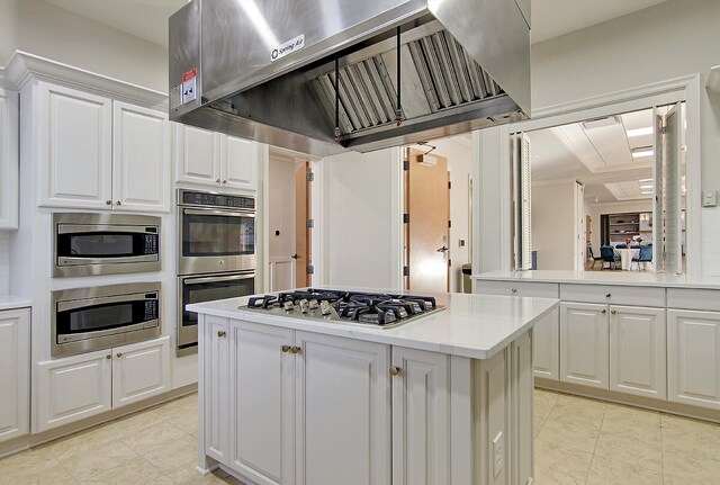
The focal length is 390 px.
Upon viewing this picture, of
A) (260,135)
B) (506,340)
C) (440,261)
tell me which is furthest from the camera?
(440,261)

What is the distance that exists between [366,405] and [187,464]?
1333 millimetres

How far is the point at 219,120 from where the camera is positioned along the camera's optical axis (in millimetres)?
1683

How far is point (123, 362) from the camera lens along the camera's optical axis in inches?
103

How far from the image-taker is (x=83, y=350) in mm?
2453

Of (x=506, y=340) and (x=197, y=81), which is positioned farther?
(x=197, y=81)

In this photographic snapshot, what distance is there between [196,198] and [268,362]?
181 cm

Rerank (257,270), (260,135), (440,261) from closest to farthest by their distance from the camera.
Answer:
(260,135) < (257,270) < (440,261)

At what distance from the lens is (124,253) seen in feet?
8.75

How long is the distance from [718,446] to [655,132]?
2183 mm

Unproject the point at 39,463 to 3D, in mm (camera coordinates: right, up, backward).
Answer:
(-1743, -1200, -2133)

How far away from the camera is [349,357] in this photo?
4.66 feet

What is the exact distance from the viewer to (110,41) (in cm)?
304

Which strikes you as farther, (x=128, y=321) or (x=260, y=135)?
(x=128, y=321)

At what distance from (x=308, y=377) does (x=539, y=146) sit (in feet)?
18.6

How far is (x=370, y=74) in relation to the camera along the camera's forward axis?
1716 millimetres

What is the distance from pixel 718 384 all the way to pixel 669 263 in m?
0.90

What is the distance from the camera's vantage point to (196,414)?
2713mm

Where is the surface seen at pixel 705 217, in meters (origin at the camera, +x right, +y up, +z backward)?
(2.45, 0.18, -2.78)

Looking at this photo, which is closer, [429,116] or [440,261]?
[429,116]

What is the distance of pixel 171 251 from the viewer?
2900 millimetres

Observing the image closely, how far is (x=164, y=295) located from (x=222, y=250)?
55 centimetres

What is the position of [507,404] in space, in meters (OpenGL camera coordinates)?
(0.55, -0.60, -1.44)
